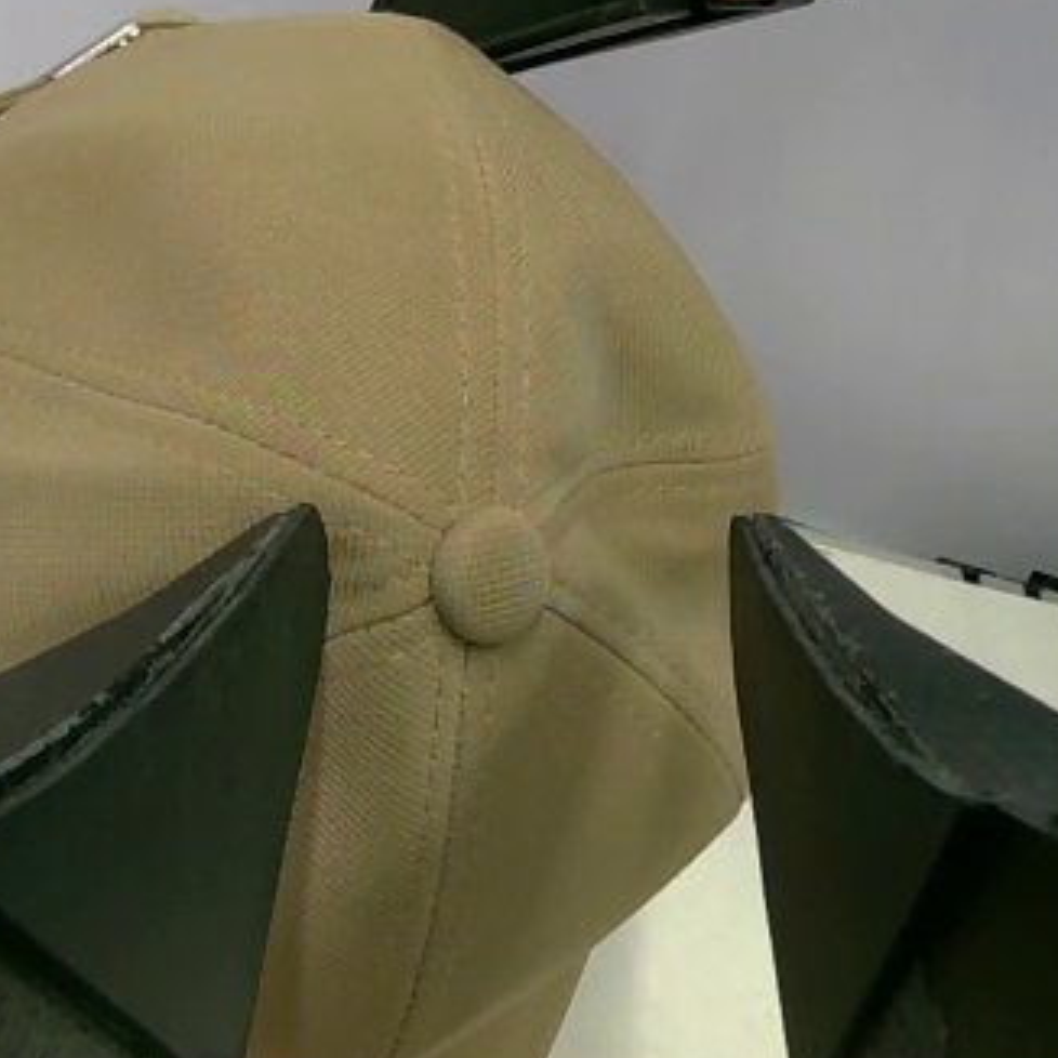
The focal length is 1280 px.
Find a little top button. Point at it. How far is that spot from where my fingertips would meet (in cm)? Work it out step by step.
Where the fingertips would meet: pixel (531, 535), depth ≈ 14.9 cm
Little top button: pixel (491, 576), depth ≈ 16.3 cm
Forward = object depth - fingertip depth = 16.3 - 14.9 = 1.4 cm
Right of the fingertips ≈ -0.5 cm
Down from the fingertips ≈ 0.7 cm
Straight-line distance = sqrt(forward^2 + right^2 + down^2) = sqrt(1.4^2 + (-0.5)^2 + 0.7^2) = 1.6 cm
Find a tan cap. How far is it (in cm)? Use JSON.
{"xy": [238, 274], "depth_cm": 16.6}
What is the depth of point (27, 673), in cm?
9.5
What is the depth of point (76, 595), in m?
0.160
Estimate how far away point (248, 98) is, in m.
0.181
